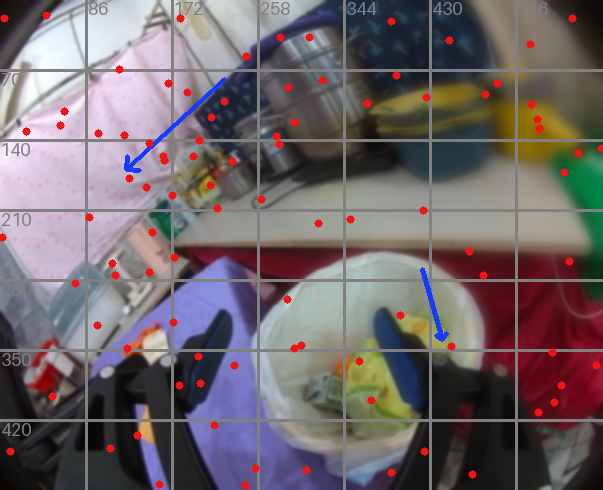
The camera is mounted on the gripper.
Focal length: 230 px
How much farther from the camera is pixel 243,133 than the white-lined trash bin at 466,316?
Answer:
0.550 metres behind.
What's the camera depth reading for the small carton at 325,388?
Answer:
Around 0.258 metres.
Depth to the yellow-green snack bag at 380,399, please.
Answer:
Approximately 0.196 metres.
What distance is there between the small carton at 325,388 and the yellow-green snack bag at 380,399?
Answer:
Somewhere around 0.082 metres.
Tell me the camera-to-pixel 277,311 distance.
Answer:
That's 0.301 metres.
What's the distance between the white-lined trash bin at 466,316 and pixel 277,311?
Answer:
About 0.227 metres, straight-line.
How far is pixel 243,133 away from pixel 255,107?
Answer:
That's roughly 0.303 metres.
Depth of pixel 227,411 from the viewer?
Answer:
It's about 0.246 metres away.
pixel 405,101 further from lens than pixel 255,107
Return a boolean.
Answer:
False
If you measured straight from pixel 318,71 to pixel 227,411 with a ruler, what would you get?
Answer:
Best guess: 0.609 metres.
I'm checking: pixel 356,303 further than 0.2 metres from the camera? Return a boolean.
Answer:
True
